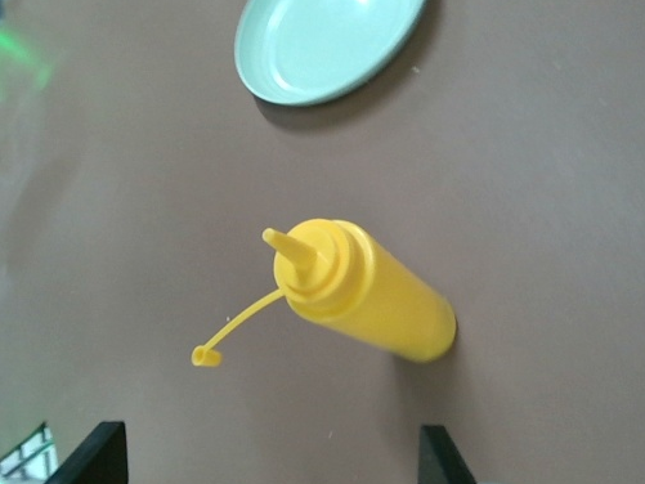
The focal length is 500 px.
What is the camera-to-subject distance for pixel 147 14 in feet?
2.175

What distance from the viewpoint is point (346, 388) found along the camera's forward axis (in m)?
0.346

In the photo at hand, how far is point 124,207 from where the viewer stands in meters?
0.550

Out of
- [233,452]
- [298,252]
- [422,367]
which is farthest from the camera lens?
[233,452]

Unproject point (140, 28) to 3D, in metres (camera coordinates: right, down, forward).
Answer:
(-0.241, -0.283, 0.658)

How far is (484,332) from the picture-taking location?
0.312 m

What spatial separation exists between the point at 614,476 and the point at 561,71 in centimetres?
25.2

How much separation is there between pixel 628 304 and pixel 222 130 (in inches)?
15.11

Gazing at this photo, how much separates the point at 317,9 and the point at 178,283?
292 mm

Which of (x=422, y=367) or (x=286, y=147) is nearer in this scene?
(x=422, y=367)

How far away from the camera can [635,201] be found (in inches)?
11.52

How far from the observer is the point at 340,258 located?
0.675 feet

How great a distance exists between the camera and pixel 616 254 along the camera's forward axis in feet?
0.948

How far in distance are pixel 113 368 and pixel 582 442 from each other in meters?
0.402

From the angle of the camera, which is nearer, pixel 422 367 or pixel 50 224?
pixel 422 367

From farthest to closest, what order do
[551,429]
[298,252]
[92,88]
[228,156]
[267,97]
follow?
[92,88], [228,156], [267,97], [551,429], [298,252]

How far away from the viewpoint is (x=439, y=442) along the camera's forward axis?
13.3cm

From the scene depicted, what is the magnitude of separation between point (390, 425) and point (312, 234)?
17.1 centimetres

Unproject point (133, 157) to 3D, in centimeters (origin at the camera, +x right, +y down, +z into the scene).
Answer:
(-21.9, -9.7, 57.2)

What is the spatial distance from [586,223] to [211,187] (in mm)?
326

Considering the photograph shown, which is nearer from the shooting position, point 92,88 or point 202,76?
point 202,76

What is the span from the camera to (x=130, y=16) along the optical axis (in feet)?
2.248

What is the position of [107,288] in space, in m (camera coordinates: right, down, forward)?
(-0.228, 0.050, 0.519)
